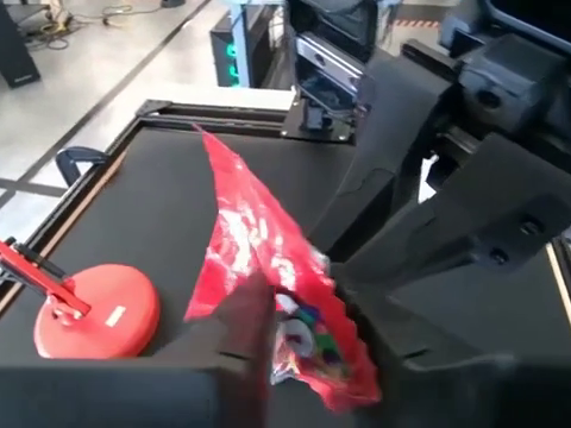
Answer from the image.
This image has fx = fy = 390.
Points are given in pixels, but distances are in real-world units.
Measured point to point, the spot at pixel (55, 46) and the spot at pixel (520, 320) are 414 cm apart.
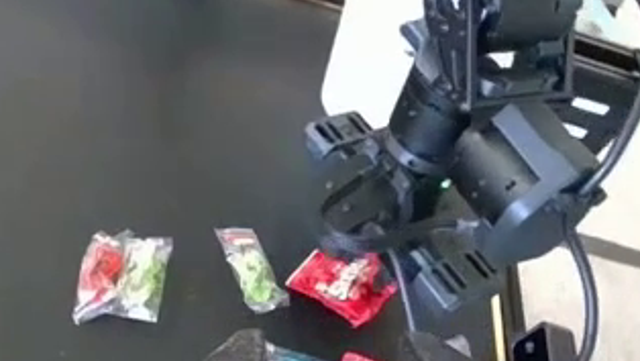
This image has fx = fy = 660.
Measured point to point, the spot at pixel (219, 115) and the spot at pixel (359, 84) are 13 cm apart.
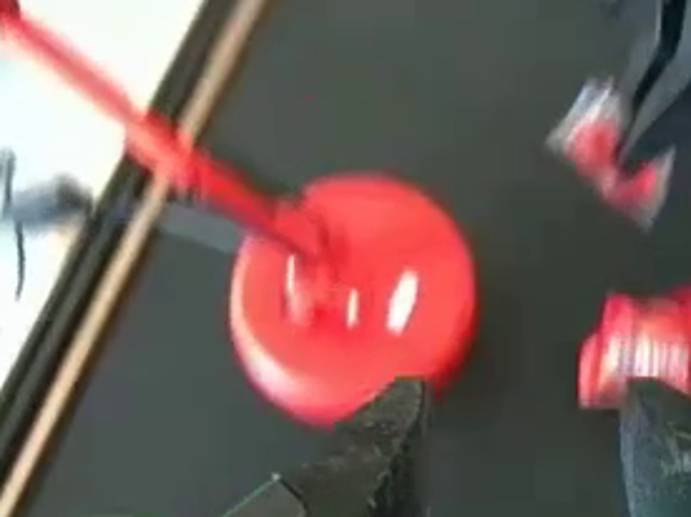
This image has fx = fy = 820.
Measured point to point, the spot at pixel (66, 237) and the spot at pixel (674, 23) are 39 cm apart.
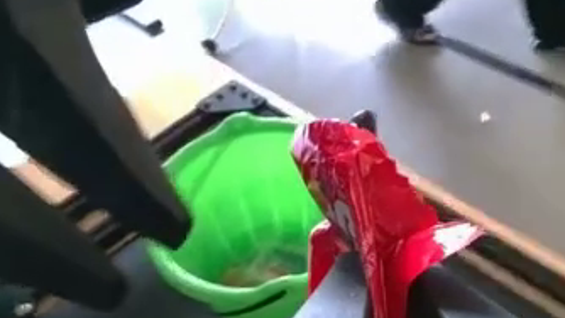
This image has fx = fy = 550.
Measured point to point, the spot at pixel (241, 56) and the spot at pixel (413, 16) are 71 cm apart.
